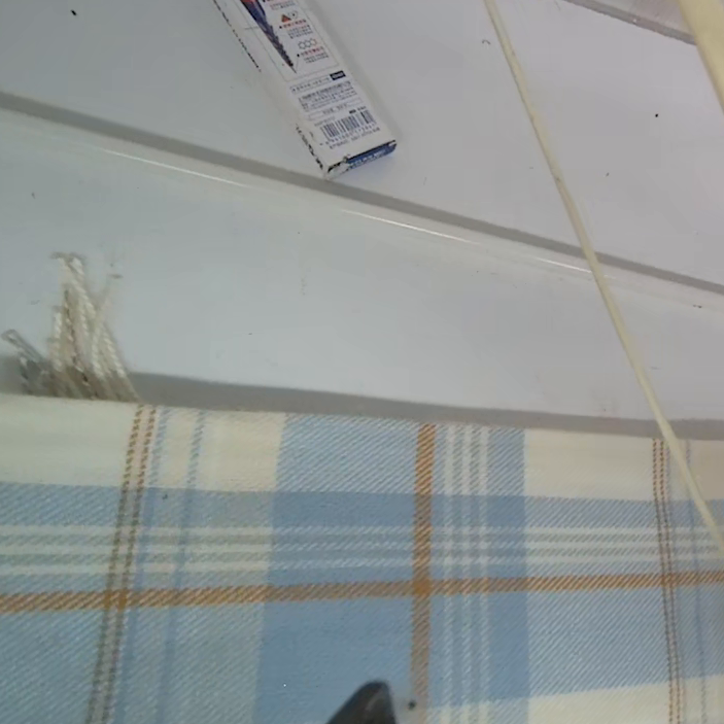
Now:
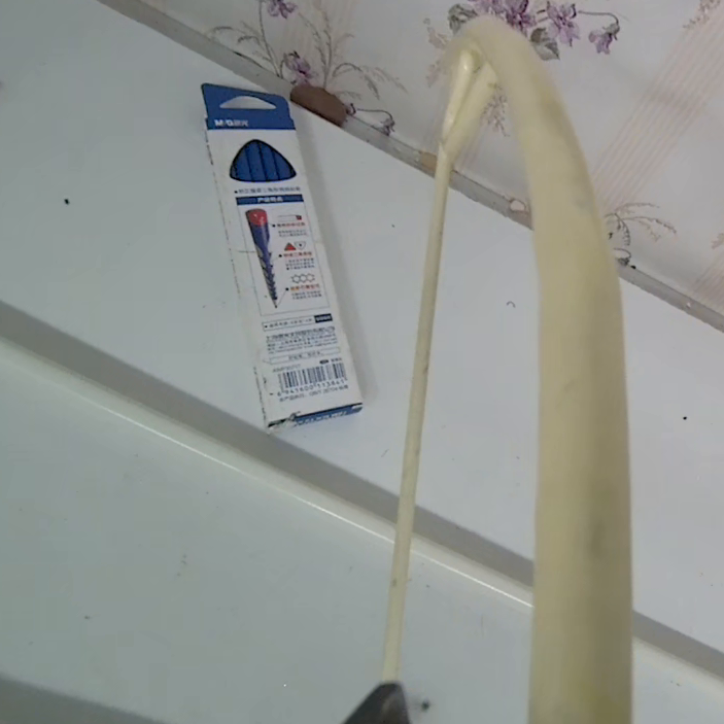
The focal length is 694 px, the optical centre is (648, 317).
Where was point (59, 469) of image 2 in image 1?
[178, 231]
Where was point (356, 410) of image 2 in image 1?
[392, 148]
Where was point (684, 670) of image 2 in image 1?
[703, 294]
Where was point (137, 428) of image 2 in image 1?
[224, 191]
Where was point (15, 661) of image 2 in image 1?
[214, 368]
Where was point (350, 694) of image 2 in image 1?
[463, 353]
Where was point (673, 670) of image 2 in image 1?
[694, 296]
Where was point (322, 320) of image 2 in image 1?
[338, 77]
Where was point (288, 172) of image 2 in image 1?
out of view
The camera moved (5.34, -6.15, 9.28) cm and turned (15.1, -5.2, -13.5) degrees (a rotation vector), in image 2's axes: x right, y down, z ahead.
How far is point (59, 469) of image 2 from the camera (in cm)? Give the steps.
Same point in image 1: (178, 231)
Lens distortion: small, but non-square pixels can throw off triangulation
Depth ≈ 32.2 cm
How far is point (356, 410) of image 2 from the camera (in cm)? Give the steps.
Same point in image 1: (392, 148)
Lens distortion: small, but non-square pixels can throw off triangulation
Depth ≈ 39.2 cm
